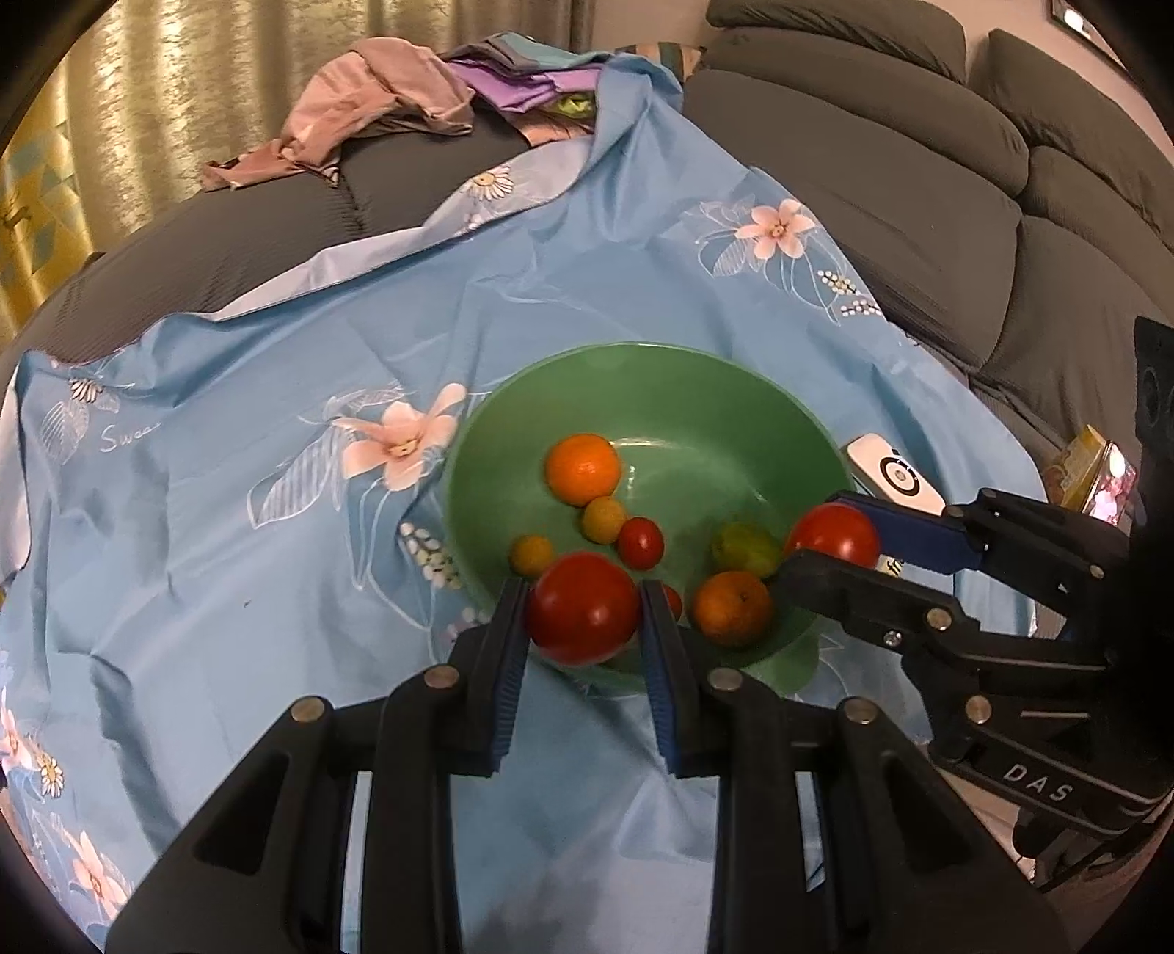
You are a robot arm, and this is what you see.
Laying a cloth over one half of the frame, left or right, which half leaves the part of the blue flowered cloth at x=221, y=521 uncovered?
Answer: right
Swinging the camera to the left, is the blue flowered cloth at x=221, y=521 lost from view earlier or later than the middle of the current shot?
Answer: later
